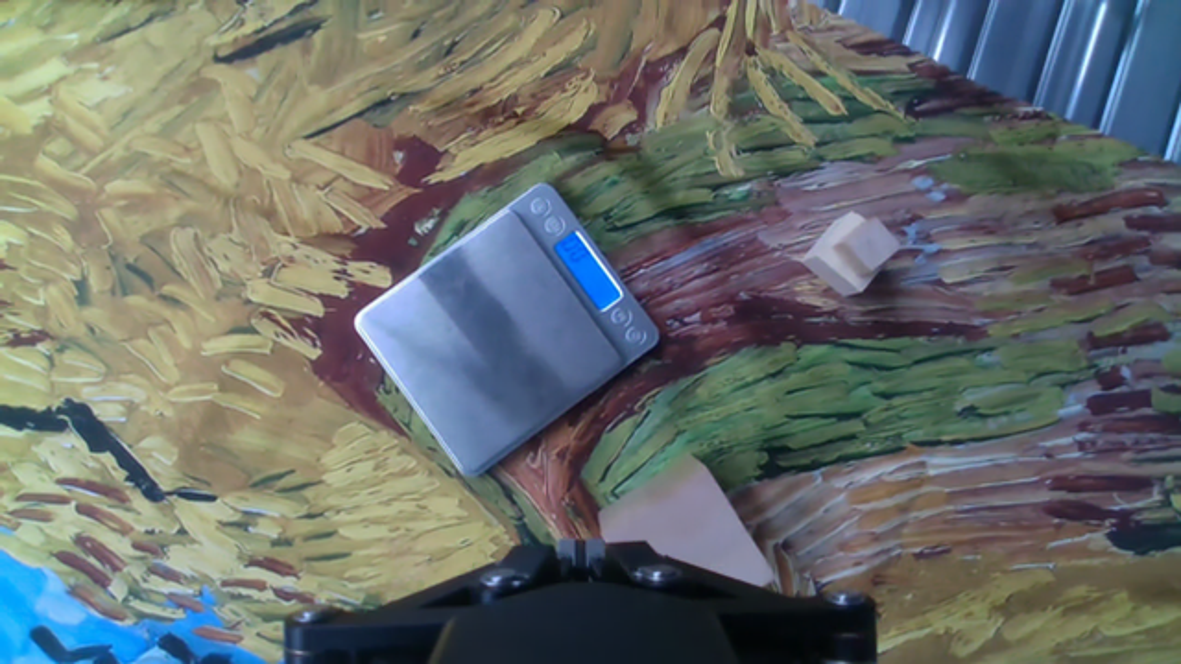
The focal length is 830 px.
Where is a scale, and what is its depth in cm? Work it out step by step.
Location: (510, 325)
Endpoints: (410, 400), (605, 257)
Apparent span = sqrt((605 - 410)^2 + (400 - 257)^2) = 242 px
Physical span: about 12.5 cm
Depth = focal length * physical span / apparent span = 830 * 12.5 / 242 = 42.9 cm
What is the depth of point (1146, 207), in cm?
45.3
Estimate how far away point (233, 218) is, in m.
0.44
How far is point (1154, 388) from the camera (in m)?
0.45
